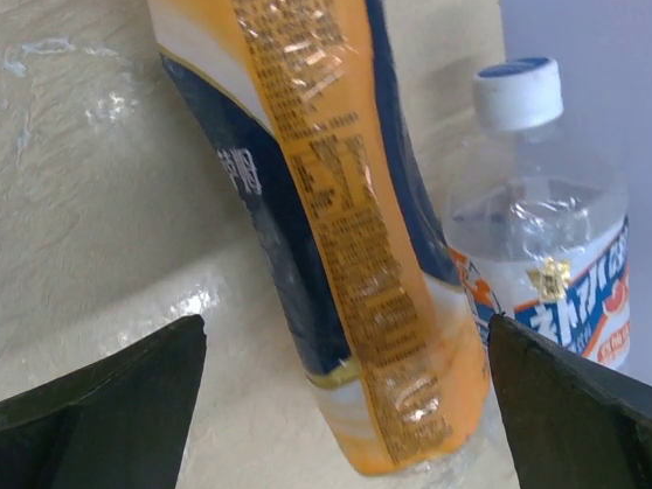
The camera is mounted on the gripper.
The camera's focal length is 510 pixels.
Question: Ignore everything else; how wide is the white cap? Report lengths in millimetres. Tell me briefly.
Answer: Around 30 millimetres, I'd say.

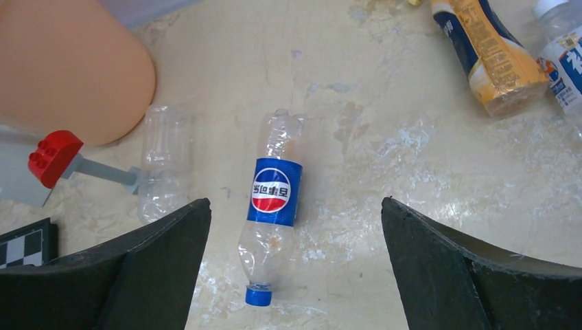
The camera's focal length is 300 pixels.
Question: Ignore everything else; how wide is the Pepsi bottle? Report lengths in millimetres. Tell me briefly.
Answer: Around 54 millimetres, I'd say.

